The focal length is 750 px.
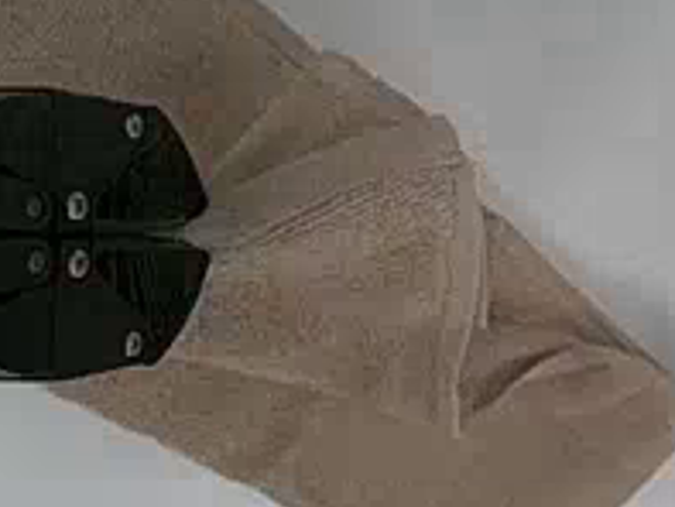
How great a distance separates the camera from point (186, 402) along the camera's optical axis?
356 mm

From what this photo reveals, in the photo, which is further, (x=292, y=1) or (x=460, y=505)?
(x=460, y=505)

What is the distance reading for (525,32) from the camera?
303 millimetres

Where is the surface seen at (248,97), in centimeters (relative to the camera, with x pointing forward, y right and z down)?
(30.3, -3.4, -6.2)

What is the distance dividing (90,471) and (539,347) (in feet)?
0.72

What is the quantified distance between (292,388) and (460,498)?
119 mm

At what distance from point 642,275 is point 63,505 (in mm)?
300

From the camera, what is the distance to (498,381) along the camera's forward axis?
373 millimetres

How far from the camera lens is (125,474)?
0.37 m

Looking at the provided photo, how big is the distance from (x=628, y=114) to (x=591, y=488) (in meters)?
0.21

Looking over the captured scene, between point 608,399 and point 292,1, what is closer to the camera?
point 292,1

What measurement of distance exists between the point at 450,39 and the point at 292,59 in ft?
0.21

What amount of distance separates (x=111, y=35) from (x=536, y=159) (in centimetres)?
18.2

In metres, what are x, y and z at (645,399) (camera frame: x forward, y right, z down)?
(0.386, 0.168, 0.080)

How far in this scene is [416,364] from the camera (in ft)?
1.11

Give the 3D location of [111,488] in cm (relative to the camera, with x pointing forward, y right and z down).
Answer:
(37.0, -10.3, 10.9)

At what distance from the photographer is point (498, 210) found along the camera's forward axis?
0.34m

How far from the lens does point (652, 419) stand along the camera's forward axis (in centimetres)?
39.1

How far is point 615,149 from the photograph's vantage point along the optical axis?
0.33m

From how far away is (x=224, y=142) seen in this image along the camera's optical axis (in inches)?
12.15
